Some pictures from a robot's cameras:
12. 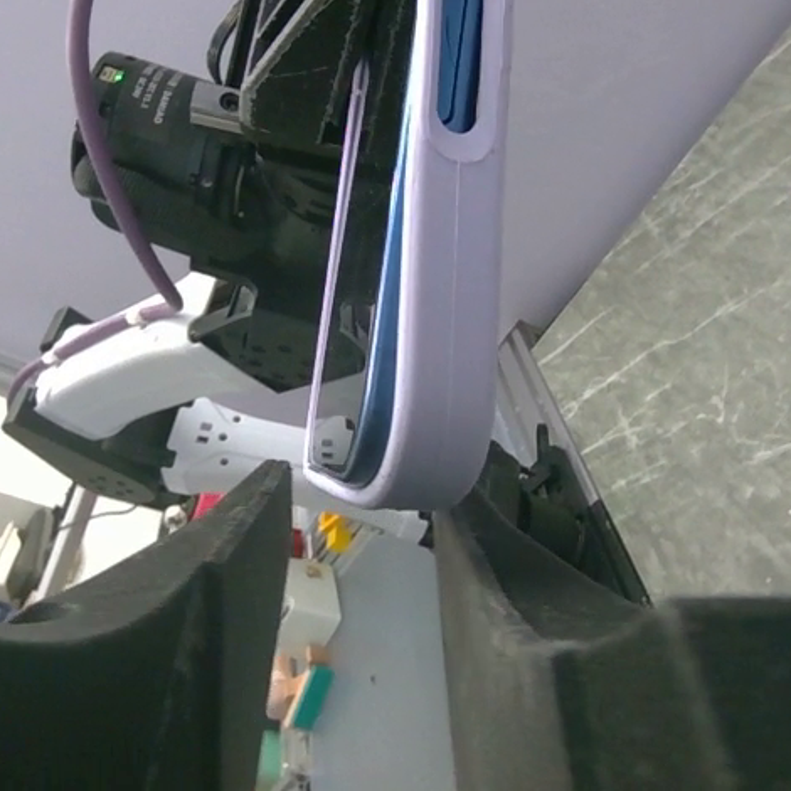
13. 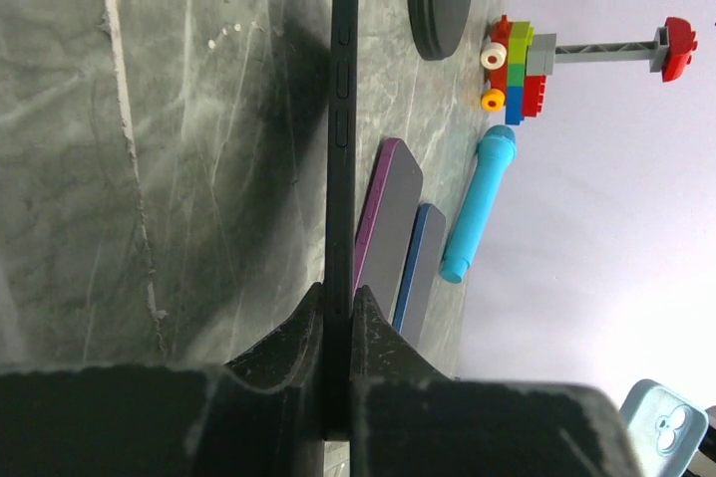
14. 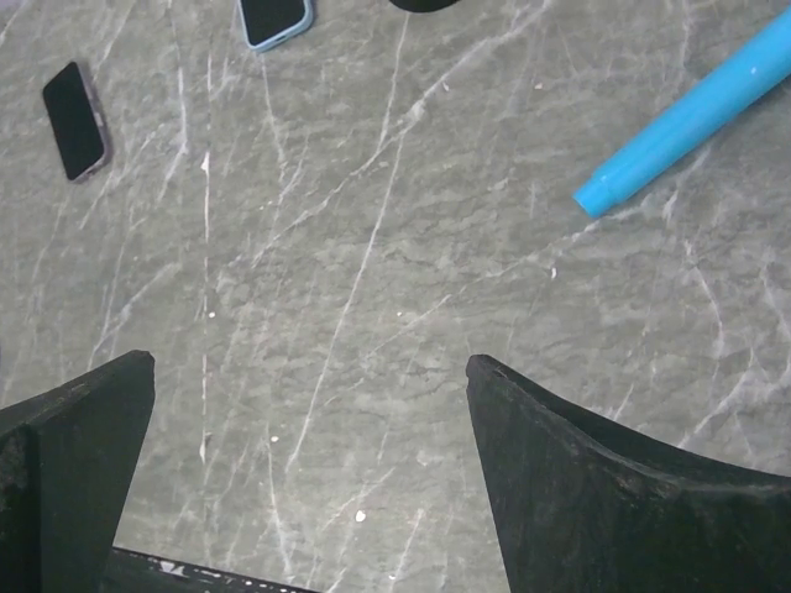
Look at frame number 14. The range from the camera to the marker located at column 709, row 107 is 356 mm.
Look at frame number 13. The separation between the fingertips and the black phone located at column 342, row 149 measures 51 mm.
